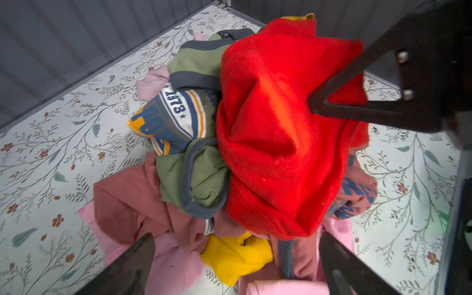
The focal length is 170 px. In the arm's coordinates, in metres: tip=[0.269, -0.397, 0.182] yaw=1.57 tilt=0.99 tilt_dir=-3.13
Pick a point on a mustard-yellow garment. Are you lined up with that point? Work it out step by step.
Mustard-yellow garment: pixel (236, 256)
Spot straight below the gripper: (236, 247)
Gap right in the picture ≈ 0.000 m
Gap up in the picture ≈ -0.009 m
Picture right, in the arm's axes = (cos(yaw), sin(yaw)) = (cos(1.57), sin(1.57)) = (0.001, 1.000)
Picture up, in the arm's axes = (-sin(yaw), cos(yaw)) = (-1.000, 0.001)
Move = gap right × picture right + gap up × picture up = 0.000 × (0.001, 1.000) + (-0.009) × (-1.000, 0.001) = (0.009, 0.000) m
New position = tip + move = (0.269, -0.397) + (0.009, 0.000) = (0.278, -0.397) m
Distance to move = √(0.009² + 0.000²) = 0.009 m
Lined up (within 0.02 m)? 0.009 < 0.02, so yes
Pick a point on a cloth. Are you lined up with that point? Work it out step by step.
Cloth: pixel (284, 148)
Spot straight below the gripper: (236, 247)
Gap right in the picture ≈ 0.041 m
Gap up in the picture ≈ 0.064 m
Picture right, in the arm's axes = (cos(yaw), sin(yaw)) = (cos(1.57), sin(1.57)) = (0.001, 1.000)
Picture up, in the arm's axes = (-sin(yaw), cos(yaw)) = (-1.000, 0.001)
Move = gap right × picture right + gap up × picture up = 0.041 × (0.001, 1.000) + 0.064 × (-1.000, 0.001) = (-0.064, 0.041) m
New position = tip + move = (0.269, -0.397) + (-0.064, 0.041) = (0.205, -0.356) m
Distance to move = √((-0.064)² + 0.041²) = 0.076 m
Lined up (within 0.02 m)? 0.076 ≥ 0.02, so no
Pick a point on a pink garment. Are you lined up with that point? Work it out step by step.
Pink garment: pixel (177, 266)
Spot straight below the gripper: (236, 247)
Gap right in the picture ≈ -0.074 m
Gap up in the picture ≈ -0.020 m
Picture right, in the arm's axes = (cos(yaw), sin(yaw)) = (cos(1.57), sin(1.57)) = (0.001, 1.000)
Picture up, in the arm's axes = (-sin(yaw), cos(yaw)) = (-1.000, 0.001)
Move = gap right × picture right + gap up × picture up = -0.074 × (0.001, 1.000) + (-0.020) × (-1.000, 0.001) = (0.020, -0.074) m
New position = tip + move = (0.269, -0.397) + (0.020, -0.074) = (0.289, -0.471) m
Distance to move = √(0.020² + (-0.074)²) = 0.077 m
Lined up (within 0.02 m)? 0.077 ≥ 0.02, so no
